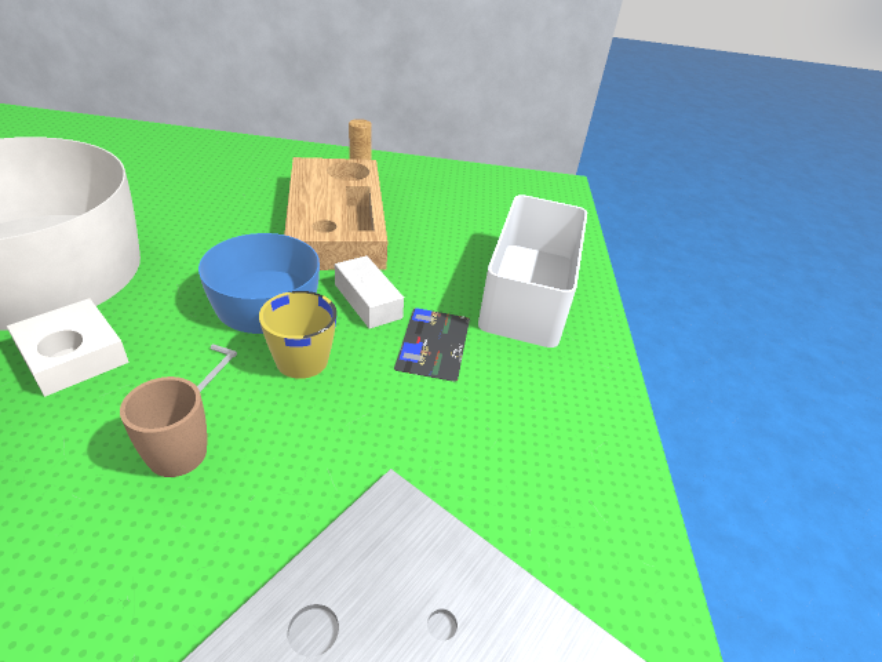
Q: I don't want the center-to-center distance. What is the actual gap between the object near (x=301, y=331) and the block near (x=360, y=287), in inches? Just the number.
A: 1.6
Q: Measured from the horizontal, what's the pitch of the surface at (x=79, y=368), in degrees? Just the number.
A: 90
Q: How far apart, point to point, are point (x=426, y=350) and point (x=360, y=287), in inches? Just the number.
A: 3.3
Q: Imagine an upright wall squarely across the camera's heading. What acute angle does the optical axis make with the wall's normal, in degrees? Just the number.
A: 40
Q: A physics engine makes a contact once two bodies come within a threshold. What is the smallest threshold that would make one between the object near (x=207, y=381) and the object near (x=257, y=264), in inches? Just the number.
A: 0.9
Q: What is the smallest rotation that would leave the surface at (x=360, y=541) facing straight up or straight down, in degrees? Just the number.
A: 0
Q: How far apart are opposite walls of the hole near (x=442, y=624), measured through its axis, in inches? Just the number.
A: 0.7
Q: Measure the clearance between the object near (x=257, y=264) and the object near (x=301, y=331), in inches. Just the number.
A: 0.3
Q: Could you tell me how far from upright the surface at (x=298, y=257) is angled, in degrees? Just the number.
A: 8
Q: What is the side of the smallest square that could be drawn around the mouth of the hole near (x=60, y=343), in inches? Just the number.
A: 1.2
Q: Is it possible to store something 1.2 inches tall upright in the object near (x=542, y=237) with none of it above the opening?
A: yes
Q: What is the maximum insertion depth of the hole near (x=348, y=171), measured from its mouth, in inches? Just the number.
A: 0.8
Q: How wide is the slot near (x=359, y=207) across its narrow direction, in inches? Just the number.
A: 1.0
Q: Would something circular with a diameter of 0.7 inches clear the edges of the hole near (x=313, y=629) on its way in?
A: yes
